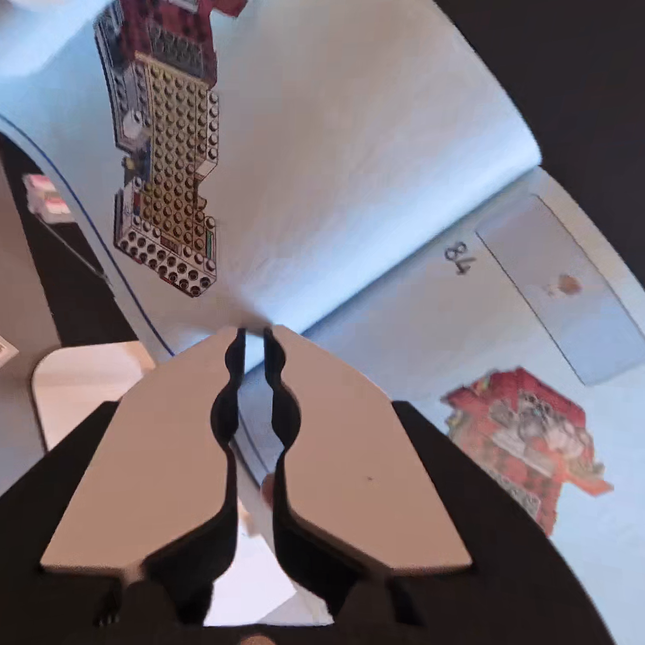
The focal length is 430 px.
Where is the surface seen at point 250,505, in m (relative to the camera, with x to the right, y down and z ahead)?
(-0.029, 0.071, 0.160)

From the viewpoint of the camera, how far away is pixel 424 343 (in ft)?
0.47

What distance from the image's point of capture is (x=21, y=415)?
25.0cm

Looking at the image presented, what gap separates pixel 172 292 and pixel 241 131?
0.190 feet

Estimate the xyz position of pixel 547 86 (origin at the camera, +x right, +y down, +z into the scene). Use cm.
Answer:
(5.9, -6.3, 13.4)

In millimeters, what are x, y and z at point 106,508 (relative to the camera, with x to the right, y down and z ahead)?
(-36, 31, 65)

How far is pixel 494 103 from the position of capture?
129 mm

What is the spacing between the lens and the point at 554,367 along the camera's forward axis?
0.444ft

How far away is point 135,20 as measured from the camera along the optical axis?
140 mm

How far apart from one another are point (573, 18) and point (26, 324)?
1.058 feet

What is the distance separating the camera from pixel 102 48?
0.470 ft

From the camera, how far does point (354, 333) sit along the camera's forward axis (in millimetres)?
149

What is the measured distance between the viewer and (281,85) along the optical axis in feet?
0.45

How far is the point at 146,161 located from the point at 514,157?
0.11 m

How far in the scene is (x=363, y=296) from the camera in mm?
148
